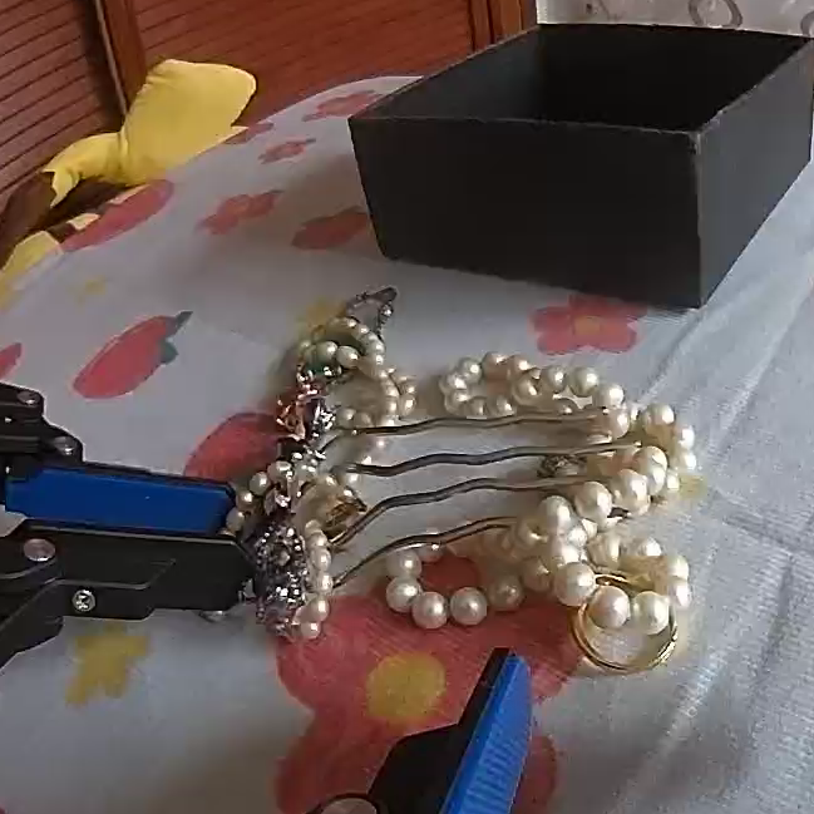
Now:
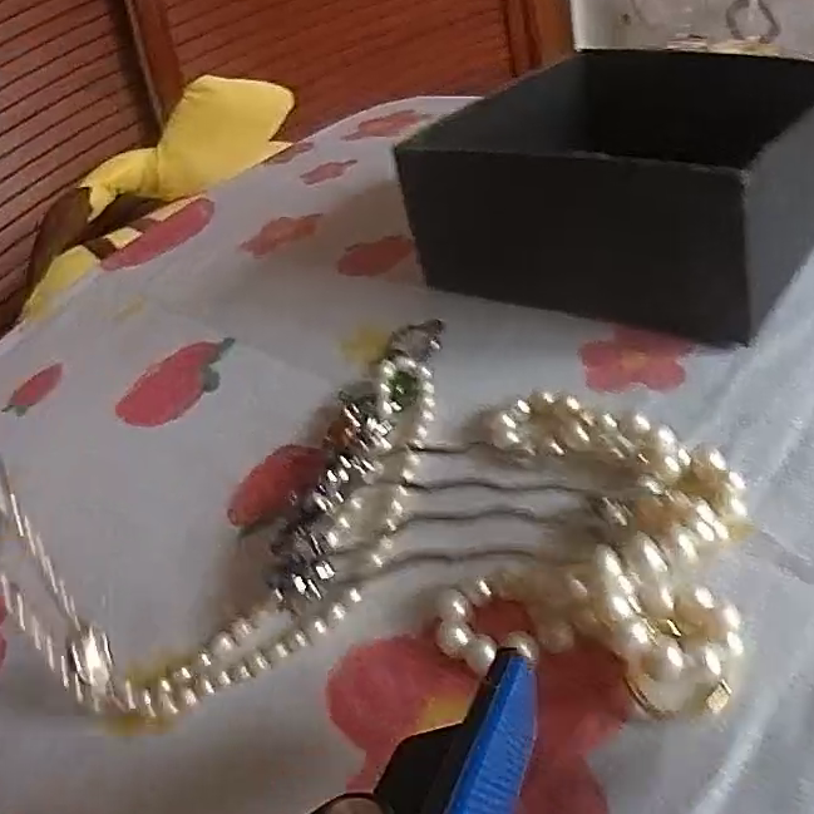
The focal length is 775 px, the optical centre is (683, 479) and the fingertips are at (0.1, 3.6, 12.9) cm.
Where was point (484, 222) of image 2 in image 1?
[439, 191]
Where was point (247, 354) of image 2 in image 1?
[204, 327]
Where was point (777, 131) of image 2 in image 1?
[730, 97]
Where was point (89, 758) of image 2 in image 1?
[42, 726]
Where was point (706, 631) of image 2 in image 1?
[655, 583]
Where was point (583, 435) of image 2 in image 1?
[533, 392]
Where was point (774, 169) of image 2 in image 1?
[726, 133]
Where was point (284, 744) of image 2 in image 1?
[235, 706]
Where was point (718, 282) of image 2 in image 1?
[669, 245]
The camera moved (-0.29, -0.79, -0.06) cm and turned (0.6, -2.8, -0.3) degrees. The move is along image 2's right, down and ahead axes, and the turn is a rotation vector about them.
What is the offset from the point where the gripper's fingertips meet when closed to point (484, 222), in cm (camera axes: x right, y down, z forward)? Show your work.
In image 1: (439, 191)
Lens distortion: too large to triangulate
Depth ≈ 23.6 cm
Right of the camera ≈ -6.5 cm
Down from the camera ≈ -8.3 cm
From the fingertips = (right, down, depth) - fingertips = (-6.5, -8.3, 23.6) - (0.1, 3.6, 12.9) = (-6.6, -11.9, 10.7) cm
Would the fingertips close on that exact spot? no
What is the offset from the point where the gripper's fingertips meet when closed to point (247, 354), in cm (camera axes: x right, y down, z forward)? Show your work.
In image 1: (204, 327)
Lens distortion: too large to triangulate
Depth ≈ 25.0 cm
Right of the camera ≈ -16.1 cm
Down from the camera ≈ -4.6 cm
From the fingertips = (right, down, depth) - fingertips = (-16.1, -4.6, 25.0) - (0.1, 3.6, 12.9) = (-16.2, -8.2, 12.1) cm
Would the fingertips close on that exact spot? no
